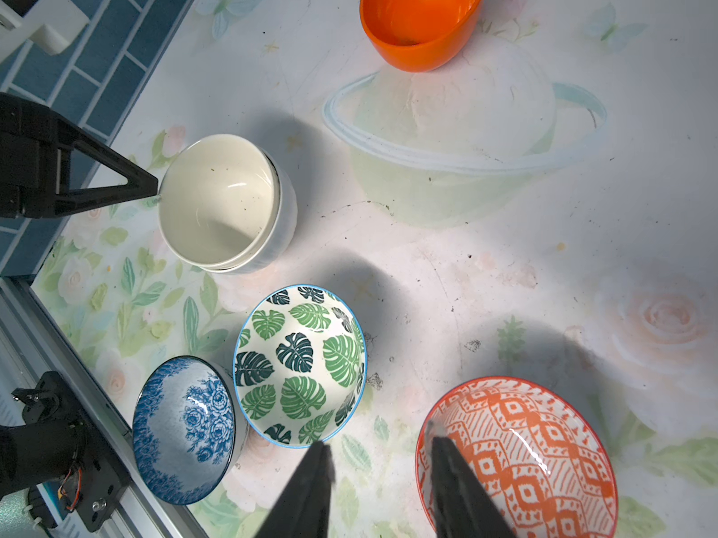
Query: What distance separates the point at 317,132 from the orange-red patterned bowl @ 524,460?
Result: Around 356 millimetres.
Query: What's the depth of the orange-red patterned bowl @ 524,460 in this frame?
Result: Around 221 millimetres.
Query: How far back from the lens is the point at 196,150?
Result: Around 282 millimetres.
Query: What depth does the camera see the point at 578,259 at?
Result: Around 242 millimetres.
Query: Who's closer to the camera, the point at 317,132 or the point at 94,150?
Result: The point at 94,150.
